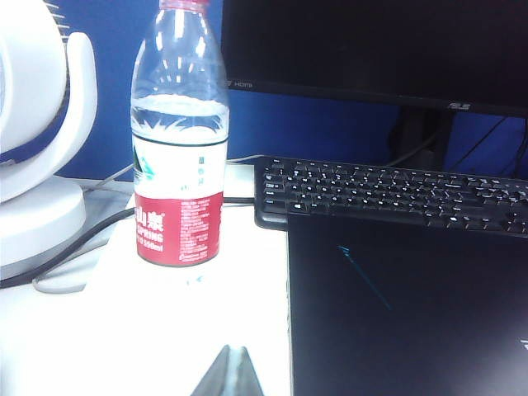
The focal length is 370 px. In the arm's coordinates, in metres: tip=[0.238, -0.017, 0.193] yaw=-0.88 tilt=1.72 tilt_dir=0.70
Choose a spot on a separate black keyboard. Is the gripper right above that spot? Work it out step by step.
Separate black keyboard: at (392, 192)
Going straight down, the gripper lands: below the image
Error right in the image ≈ 0.169 m
Error up in the image ≈ 0.383 m
Image right, in the arm's axes = (cos(yaw), sin(yaw)) = (cos(-0.88), sin(-0.88)) = (0.637, -0.771)
Image up, in the arm's axes = (-sin(yaw), cos(yaw)) = (0.771, 0.637)
Move = error right * image right + error up * image up = 0.169 * (0.637, -0.771) + 0.383 * (0.771, 0.637) = (0.403, 0.114) m
Goal = tip + move = (0.238, -0.017) + (0.403, 0.114) = (0.641, 0.097) m
Length of the move = sqrt(0.403^2 + 0.114^2) = 0.419 m
Lined up (within 0.02 m)? 0.419 >= 0.02, so no
